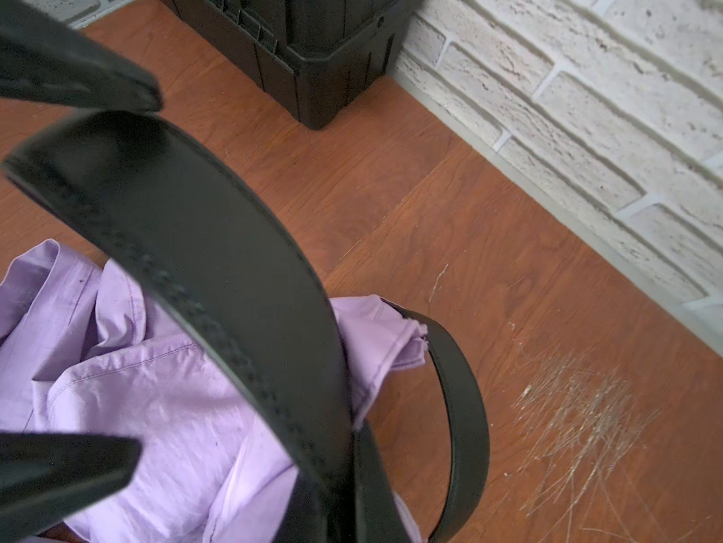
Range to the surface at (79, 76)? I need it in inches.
2.3
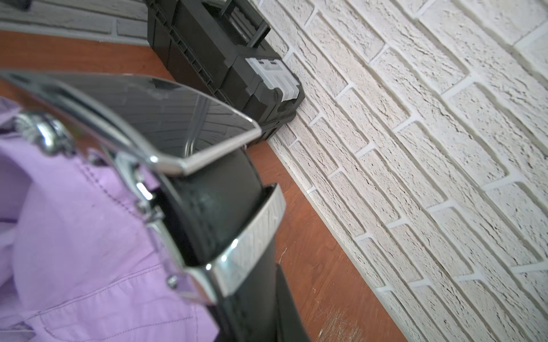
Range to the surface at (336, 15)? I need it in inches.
15.6
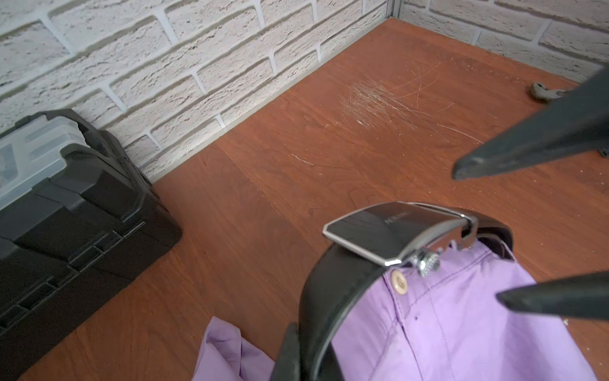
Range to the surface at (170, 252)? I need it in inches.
15.6
